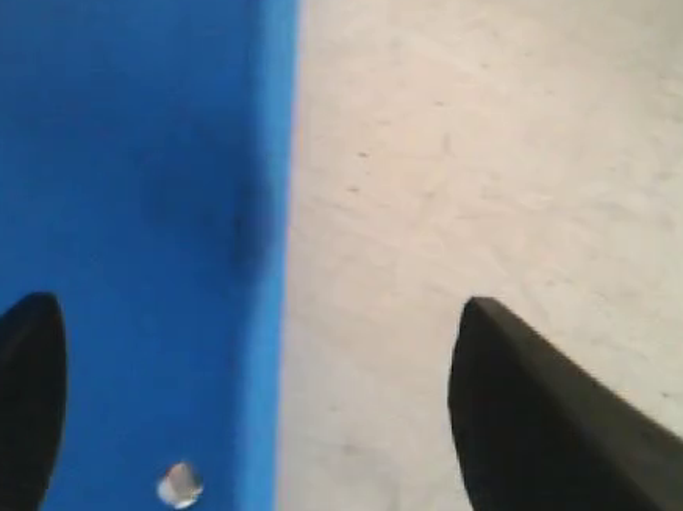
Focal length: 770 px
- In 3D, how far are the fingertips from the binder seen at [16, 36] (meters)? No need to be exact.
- About 0.11 meters.
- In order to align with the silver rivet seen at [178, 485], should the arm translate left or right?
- Left.
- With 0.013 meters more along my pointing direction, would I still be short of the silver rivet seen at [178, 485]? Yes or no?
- Yes.
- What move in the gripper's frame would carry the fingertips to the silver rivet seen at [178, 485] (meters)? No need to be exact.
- Left: 0.02 meters, down: 0.05 meters, forward: 0.02 meters.
